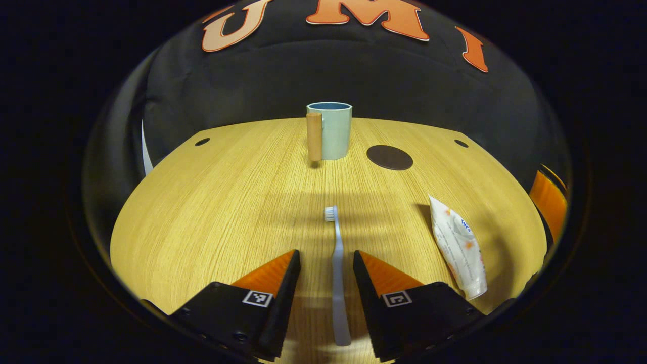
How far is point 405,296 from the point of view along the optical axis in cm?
5.9

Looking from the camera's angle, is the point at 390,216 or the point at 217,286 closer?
the point at 217,286

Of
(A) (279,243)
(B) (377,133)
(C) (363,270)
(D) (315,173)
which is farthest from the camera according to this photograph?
(B) (377,133)

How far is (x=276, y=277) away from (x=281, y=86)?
577mm

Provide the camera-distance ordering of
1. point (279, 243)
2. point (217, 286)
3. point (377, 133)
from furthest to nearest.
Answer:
1. point (377, 133)
2. point (279, 243)
3. point (217, 286)

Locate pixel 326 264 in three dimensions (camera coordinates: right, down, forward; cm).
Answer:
(0.2, 9.0, 14.4)

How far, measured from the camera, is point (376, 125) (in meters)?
0.44

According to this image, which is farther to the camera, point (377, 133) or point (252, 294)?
point (377, 133)

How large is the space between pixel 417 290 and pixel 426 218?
0.15 m

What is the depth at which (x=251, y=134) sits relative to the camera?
41.3cm

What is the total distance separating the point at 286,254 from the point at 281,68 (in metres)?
0.56

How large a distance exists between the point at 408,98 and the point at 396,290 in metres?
0.61

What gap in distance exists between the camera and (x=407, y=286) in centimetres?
7.3

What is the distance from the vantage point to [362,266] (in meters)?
0.11

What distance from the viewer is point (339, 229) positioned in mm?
175

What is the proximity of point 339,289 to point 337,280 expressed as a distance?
1.2cm

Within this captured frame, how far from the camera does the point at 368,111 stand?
0.50 m

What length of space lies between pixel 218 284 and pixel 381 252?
154 mm

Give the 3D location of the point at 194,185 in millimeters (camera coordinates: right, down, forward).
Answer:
(-251, 0, 239)

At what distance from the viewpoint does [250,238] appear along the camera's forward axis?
6.53 inches

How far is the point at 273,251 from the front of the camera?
0.16m

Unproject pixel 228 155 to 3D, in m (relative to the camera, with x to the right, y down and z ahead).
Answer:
(-0.218, -0.077, 0.318)
